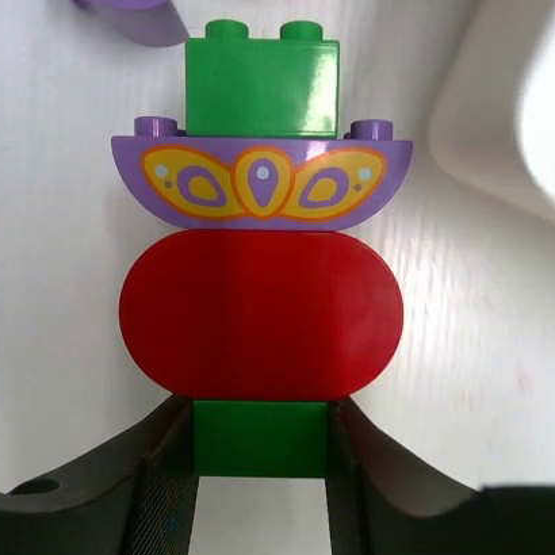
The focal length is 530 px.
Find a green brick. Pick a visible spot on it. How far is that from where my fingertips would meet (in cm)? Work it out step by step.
Where the fingertips would meet: pixel (263, 392), depth: about 14.9 cm
Green brick: pixel (251, 87), depth: about 10.7 cm
Forward = object depth - fingertip depth = 10.7 - 14.9 = -4.2 cm
Right of the fingertips: about -0.1 cm
Down from the fingertips: about -6.6 cm
Straight-line distance = sqrt(forward^2 + right^2 + down^2) = sqrt((-4.2)^2 + (-0.1)^2 + (-6.6)^2) = 7.8 cm
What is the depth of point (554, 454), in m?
0.194
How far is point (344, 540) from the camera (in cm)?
9.4
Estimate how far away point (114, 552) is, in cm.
7.1
